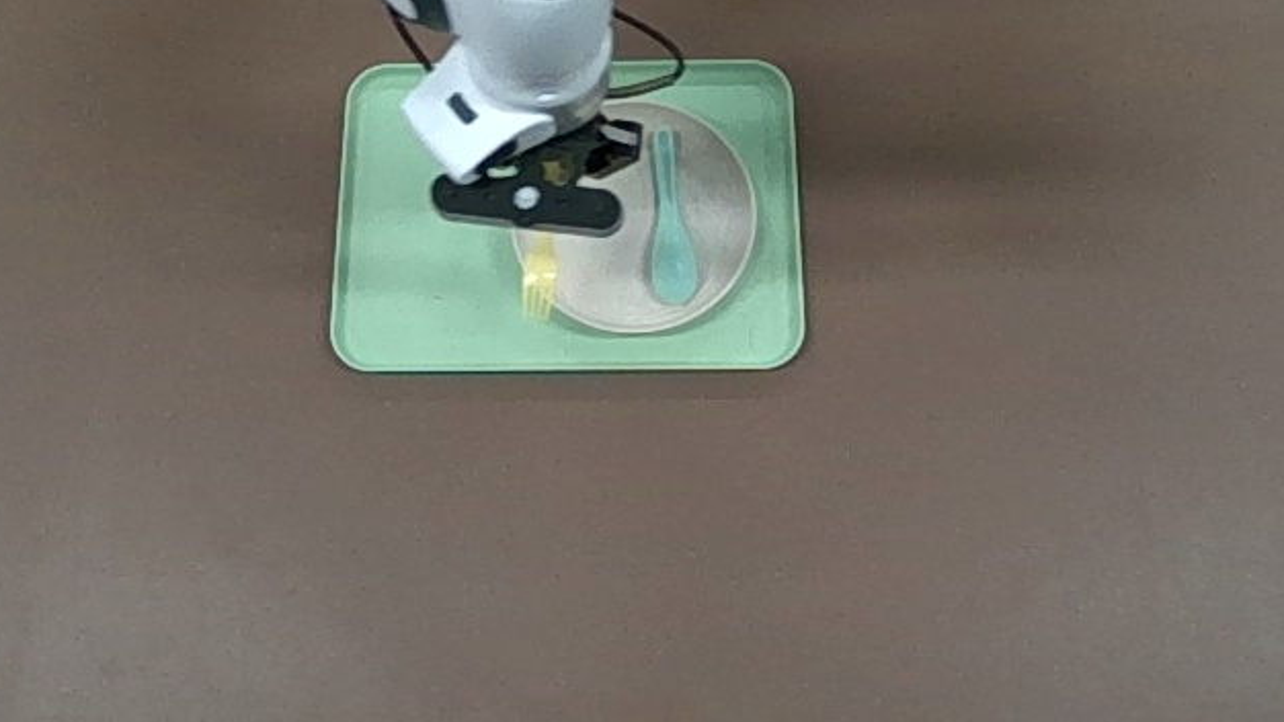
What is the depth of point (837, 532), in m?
1.037
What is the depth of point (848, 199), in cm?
113.3
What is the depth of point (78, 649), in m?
1.019
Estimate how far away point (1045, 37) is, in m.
1.182
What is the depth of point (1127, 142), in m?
1.149
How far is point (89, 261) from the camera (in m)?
1.126
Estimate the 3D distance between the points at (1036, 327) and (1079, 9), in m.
0.294
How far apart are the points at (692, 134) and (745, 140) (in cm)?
4.5
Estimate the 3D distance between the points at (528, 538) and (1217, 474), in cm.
53.6
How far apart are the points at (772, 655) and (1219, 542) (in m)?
0.353
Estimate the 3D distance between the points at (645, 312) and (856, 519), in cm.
22.7
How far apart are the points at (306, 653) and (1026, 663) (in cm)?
53.6
